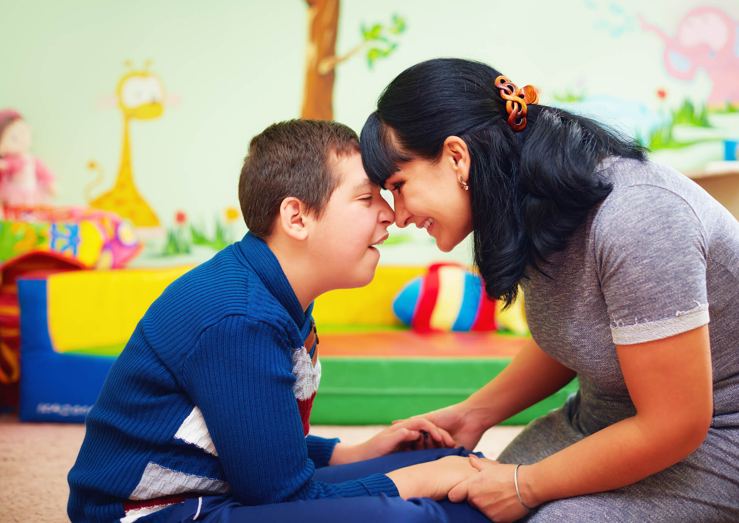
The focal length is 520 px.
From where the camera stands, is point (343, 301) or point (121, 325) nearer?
point (121, 325)

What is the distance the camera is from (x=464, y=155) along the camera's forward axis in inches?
33.7

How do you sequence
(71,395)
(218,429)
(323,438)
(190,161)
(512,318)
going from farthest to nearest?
1. (190,161)
2. (512,318)
3. (71,395)
4. (323,438)
5. (218,429)

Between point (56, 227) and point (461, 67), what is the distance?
205 centimetres

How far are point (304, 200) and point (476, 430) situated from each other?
2.09ft

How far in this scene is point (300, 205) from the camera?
94 centimetres

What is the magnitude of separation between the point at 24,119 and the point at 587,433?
3.11 m

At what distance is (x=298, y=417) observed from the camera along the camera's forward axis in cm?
78

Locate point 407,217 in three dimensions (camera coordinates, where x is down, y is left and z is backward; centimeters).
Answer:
(-8, -7, -99)

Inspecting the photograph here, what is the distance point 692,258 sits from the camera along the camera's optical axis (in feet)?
2.31

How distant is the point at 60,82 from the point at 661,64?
11.1 feet

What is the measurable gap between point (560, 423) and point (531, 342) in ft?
0.59

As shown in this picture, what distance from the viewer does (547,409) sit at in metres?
2.07

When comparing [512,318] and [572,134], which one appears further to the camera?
[512,318]

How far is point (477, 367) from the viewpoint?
80.6 inches

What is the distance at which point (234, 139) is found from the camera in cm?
286

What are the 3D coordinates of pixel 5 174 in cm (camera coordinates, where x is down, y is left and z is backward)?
(-46, 194, -275)

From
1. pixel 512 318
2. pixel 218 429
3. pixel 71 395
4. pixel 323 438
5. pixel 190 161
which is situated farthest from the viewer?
pixel 190 161

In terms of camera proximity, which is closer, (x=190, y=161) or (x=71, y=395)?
(x=71, y=395)

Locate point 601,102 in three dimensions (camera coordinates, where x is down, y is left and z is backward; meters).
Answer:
(-0.91, -1.33, -2.96)

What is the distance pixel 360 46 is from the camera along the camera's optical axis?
2.85 metres

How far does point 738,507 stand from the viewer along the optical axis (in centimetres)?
81

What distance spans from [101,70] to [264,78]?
0.88 m
